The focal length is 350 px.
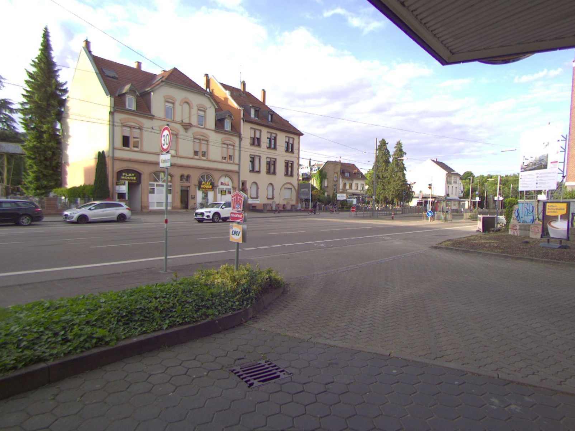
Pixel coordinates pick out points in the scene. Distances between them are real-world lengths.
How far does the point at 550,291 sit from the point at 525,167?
1491cm

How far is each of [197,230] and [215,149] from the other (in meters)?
25.9

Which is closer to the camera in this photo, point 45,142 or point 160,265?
point 160,265

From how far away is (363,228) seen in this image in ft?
73.6

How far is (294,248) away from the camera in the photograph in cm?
1320

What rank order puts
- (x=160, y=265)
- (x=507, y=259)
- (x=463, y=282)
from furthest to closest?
(x=507, y=259), (x=160, y=265), (x=463, y=282)

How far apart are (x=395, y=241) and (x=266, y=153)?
34.4 meters

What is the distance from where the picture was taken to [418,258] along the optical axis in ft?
35.9

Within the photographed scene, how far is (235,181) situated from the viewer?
44.3 m

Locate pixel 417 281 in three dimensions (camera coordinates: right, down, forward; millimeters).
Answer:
(2818, 1370, 7680)

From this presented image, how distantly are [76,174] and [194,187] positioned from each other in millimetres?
12173

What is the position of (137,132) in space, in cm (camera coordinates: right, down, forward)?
(-1468, -781, 3455)

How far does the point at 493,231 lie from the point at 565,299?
13.9 m

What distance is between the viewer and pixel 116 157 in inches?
1294

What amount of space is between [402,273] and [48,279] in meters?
7.71

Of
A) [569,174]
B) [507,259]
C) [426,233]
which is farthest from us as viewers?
[569,174]

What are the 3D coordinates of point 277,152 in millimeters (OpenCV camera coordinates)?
(-1453, -8581, 50200)

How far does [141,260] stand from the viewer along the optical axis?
1003 centimetres

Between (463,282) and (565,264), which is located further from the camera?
(565,264)

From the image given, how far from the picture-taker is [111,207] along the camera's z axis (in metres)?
25.3

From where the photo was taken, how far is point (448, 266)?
365 inches

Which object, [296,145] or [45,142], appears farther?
[296,145]

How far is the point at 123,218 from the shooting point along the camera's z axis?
27.1 metres
